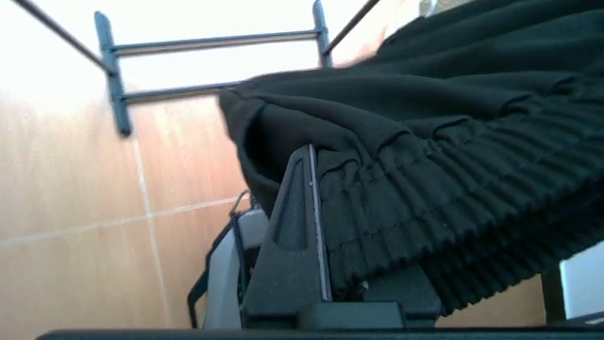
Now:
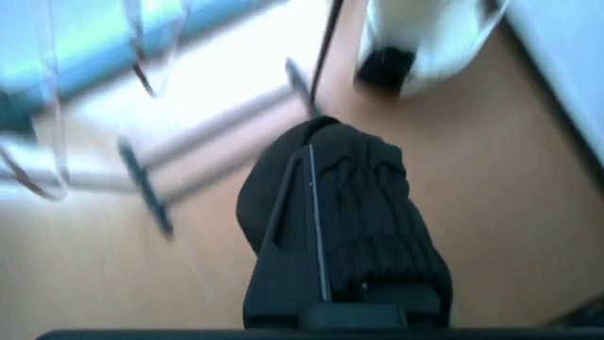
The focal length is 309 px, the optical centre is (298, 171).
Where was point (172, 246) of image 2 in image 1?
[123, 146]
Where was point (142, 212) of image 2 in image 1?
[103, 95]
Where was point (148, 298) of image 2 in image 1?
[77, 193]
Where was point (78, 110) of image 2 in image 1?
out of view
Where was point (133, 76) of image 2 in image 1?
out of view
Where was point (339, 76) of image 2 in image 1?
[360, 38]
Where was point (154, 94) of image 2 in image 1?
out of view
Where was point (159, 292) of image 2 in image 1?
[92, 190]
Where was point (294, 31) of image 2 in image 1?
out of view
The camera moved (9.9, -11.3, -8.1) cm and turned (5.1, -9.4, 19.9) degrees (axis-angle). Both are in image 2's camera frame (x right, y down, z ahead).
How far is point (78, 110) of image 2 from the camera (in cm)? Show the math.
In image 1: out of view, so can't triangulate
Depth: about 129.1 cm
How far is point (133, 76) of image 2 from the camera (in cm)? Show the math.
In image 1: out of view, so can't triangulate
Depth: about 132.2 cm
